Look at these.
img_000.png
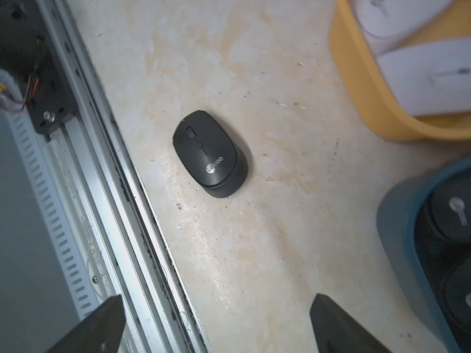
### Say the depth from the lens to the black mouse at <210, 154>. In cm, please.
20.4 cm

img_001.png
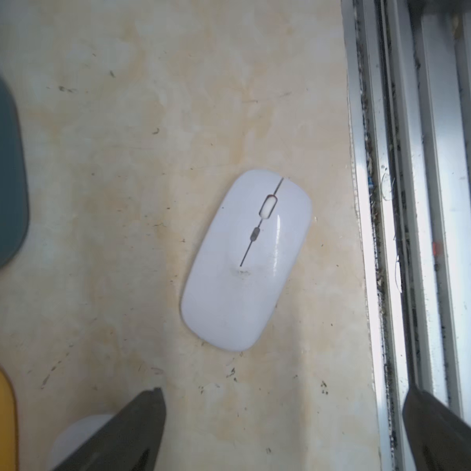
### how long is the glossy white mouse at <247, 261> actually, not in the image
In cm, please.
11.3 cm

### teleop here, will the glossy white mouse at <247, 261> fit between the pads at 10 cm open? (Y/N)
Y

